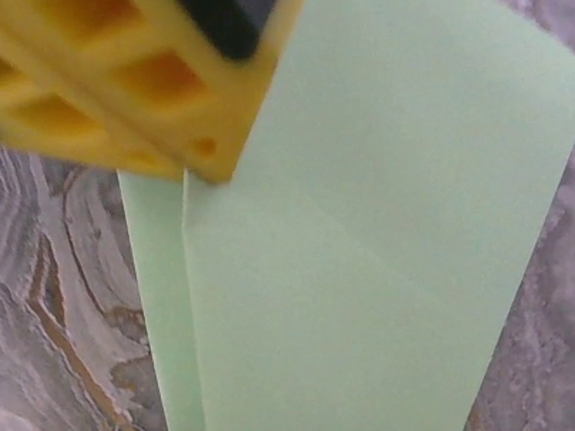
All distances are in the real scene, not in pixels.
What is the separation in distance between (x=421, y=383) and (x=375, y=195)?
45 millimetres

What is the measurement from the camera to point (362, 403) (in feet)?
0.365

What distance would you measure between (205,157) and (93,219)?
2.01 inches

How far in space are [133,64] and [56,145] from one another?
0.023m

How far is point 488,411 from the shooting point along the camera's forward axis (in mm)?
116

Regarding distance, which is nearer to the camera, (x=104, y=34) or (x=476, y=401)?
(x=104, y=34)

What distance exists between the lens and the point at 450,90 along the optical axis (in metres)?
0.157

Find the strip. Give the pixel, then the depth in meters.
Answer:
(376, 319), 0.121 meters

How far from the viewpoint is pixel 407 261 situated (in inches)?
5.09

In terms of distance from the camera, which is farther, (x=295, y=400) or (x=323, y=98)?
(x=323, y=98)

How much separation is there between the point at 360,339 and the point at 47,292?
2.64 inches

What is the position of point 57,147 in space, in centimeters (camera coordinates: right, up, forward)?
(-3.5, 1.0, 8.3)

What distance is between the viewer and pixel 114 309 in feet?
0.375

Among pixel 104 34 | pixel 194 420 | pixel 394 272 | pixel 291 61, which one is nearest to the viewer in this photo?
pixel 104 34

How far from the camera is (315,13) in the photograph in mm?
159

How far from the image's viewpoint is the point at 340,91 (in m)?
0.148

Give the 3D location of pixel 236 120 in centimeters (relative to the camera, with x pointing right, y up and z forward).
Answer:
(-0.7, 1.2, 7.4)

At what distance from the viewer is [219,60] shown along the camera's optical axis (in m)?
0.063
